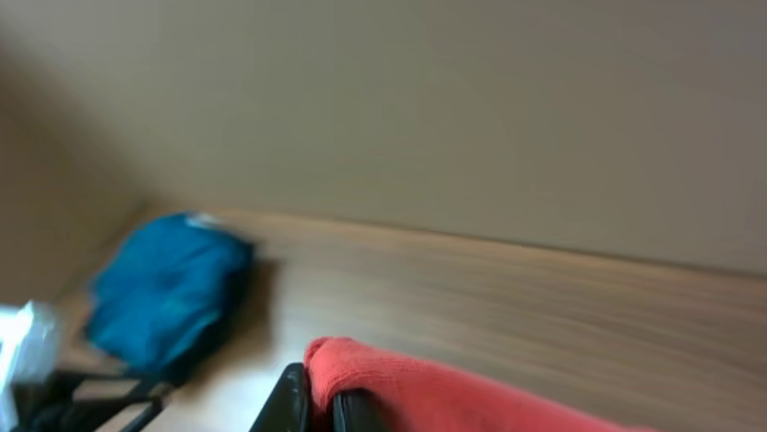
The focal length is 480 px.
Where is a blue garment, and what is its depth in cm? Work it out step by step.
Position in the image: (172, 285)
Endpoints: (129, 364), (208, 224)
Apparent size = √((208 - 129)² + (364 - 224)²) = 161 px
Real size ≈ 23.8 cm
Distance = focal length × real size / apparent size = 480 × 23.8 / 161 = 71.0 cm
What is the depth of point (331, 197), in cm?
79.0
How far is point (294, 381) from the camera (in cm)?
8.2
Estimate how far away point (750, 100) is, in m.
0.39
